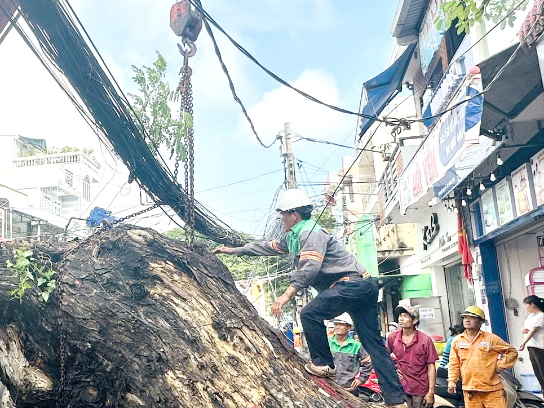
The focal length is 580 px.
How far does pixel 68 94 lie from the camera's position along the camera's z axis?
6.00 meters

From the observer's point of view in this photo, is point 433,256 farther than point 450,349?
Yes

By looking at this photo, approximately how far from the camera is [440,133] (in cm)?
795

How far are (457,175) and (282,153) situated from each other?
939 centimetres

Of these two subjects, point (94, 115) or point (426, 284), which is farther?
point (426, 284)

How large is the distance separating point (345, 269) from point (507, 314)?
6173 millimetres

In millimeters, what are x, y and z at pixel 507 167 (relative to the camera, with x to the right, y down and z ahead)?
(3114, -502, 9210)

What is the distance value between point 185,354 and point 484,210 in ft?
26.3

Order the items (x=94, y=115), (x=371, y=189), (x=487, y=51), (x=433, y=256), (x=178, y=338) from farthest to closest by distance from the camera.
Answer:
(x=371, y=189), (x=433, y=256), (x=487, y=51), (x=94, y=115), (x=178, y=338)

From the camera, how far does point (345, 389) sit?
13.3ft

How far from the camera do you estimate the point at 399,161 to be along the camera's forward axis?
1270cm

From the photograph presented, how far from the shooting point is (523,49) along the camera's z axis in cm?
528

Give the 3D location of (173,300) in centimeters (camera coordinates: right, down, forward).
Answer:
(-67, 64, 373)

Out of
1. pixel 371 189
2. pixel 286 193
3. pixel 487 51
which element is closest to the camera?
pixel 286 193

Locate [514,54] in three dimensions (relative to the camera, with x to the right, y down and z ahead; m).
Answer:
(1.83, -1.19, 5.29)

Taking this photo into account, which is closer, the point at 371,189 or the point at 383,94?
the point at 383,94

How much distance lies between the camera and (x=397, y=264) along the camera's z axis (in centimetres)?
1917

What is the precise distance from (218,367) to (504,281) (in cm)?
801

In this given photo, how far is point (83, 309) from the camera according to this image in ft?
11.9

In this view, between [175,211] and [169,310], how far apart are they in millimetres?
5319

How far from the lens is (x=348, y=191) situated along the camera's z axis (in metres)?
23.5

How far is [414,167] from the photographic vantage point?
9.70m

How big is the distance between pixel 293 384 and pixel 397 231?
15209 mm
